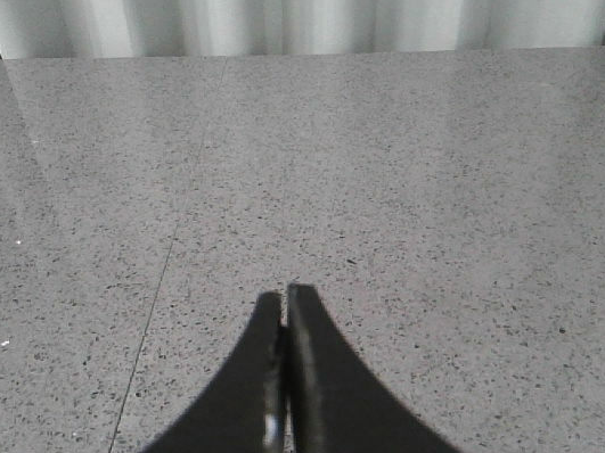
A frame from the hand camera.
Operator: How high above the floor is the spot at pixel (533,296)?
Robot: 0 millimetres
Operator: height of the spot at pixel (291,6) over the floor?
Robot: 52 millimetres
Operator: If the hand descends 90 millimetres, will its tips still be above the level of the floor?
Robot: Yep
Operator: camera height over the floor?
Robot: 258 millimetres
